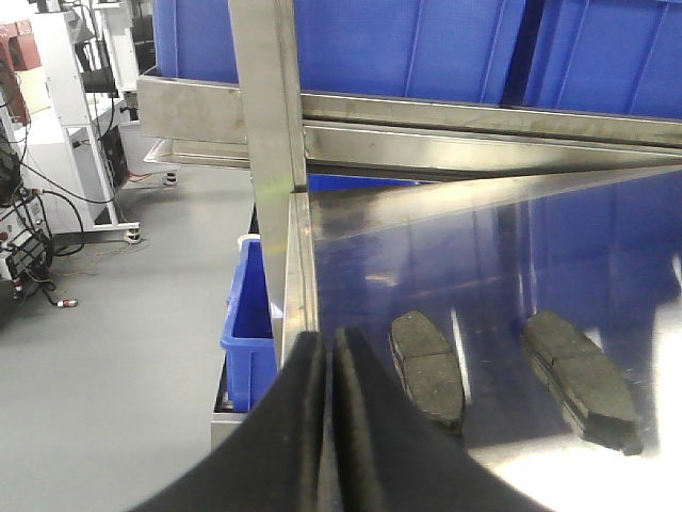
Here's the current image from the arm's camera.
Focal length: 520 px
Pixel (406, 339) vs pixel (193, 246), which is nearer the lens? Pixel (406, 339)
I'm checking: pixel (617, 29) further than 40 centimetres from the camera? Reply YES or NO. YES
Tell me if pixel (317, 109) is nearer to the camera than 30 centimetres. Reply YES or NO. NO
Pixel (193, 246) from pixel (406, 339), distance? About 192.8 centimetres
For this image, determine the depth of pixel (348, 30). About 63.8 centimetres
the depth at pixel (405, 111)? About 63.4 centimetres
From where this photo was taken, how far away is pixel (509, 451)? About 26.7 centimetres
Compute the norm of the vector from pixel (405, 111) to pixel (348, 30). About 12.0 centimetres
